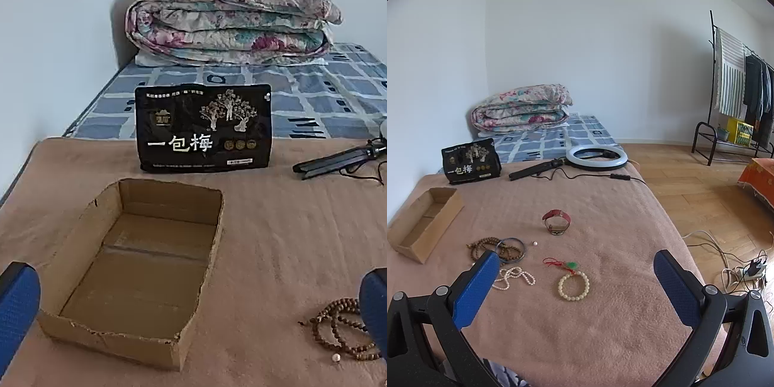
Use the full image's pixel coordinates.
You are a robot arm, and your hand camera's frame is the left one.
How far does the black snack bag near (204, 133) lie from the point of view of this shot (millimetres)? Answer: 662 millimetres
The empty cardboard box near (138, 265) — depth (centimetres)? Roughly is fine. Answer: 48 centimetres
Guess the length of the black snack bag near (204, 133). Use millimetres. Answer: 236 millimetres
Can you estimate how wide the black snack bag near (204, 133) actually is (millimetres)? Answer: 151 millimetres
